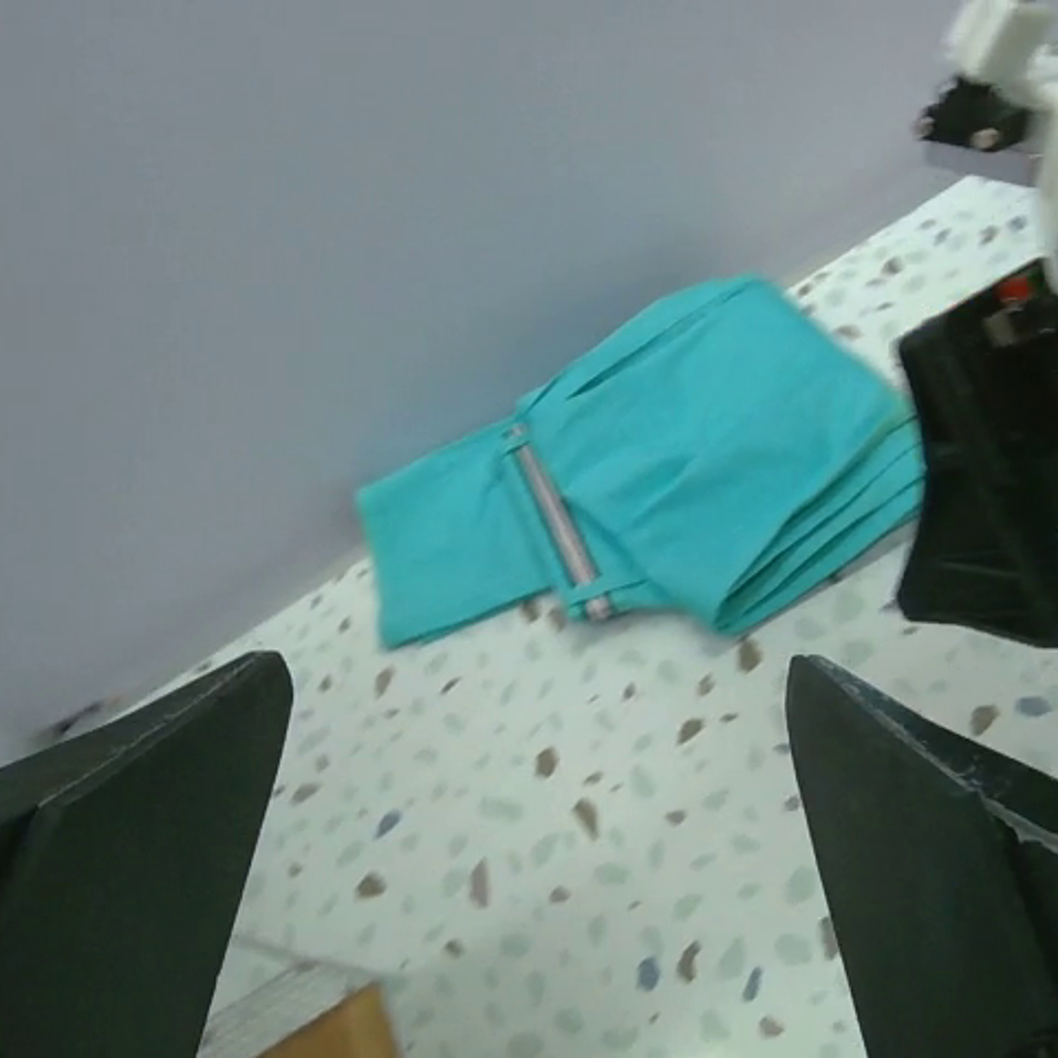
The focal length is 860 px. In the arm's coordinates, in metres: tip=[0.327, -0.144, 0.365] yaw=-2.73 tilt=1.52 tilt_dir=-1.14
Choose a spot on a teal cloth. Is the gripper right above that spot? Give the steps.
Teal cloth: at (728, 457)
Spot straight below the gripper: (806, 1018)
Offset right in the picture ≈ 0.008 m (as if seen from straight overhead; perspective puts the point's pixel left of the landing spot)
Offset up in the picture ≈ 0.309 m
Picture right, in the arm's axes = (cos(yaw), sin(yaw)) = (cos(-2.73), sin(-2.73)) = (-0.916, -0.400)
Picture up, in the arm's axes = (-sin(yaw), cos(yaw)) = (0.400, -0.916)
Move = offset right × picture right + offset up × picture up = 0.008 × (-0.916, -0.400) + 0.309 × (0.400, -0.916) = (0.116, -0.286) m
Target = tip + move = (0.327, -0.144) + (0.116, -0.286) = (0.443, -0.430) m
Length of the move = √(0.116² + (-0.286)²) = 0.309 m
Lined up (within 0.02 m)? 0.309 ≥ 0.02, so no
